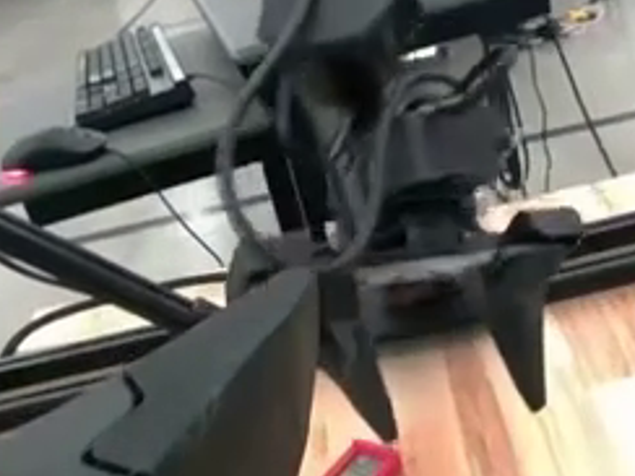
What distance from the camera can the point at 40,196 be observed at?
0.995 m

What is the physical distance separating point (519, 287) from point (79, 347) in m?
0.435

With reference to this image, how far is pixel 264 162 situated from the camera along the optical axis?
1083 millimetres

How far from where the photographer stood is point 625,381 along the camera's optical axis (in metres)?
0.541

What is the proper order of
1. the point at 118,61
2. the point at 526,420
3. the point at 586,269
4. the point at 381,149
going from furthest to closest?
the point at 118,61 → the point at 586,269 → the point at 526,420 → the point at 381,149

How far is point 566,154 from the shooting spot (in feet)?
9.252

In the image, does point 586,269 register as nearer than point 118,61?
Yes

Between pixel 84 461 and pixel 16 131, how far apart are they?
1.161 m

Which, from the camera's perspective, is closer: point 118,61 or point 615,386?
point 615,386

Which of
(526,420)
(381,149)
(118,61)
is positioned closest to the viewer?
(381,149)

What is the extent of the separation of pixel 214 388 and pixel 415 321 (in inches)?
22.36

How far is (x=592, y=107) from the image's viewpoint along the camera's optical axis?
10.248 ft

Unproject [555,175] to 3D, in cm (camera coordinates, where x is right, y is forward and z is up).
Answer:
(79.3, 272.9, 20.6)

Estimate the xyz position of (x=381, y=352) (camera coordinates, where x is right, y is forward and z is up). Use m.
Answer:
(0.050, 0.642, -0.085)

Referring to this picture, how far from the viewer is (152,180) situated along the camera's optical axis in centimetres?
104.6

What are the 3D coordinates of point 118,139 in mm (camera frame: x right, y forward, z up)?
(-247, 1105, 127)

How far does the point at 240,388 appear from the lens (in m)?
0.080

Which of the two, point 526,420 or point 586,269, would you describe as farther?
point 586,269

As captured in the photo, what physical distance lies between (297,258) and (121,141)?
29.72 inches

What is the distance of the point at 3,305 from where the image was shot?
261.7 centimetres

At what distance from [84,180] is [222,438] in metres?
0.970

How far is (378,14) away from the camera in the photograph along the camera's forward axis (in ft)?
1.251

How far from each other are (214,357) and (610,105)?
326.9 cm
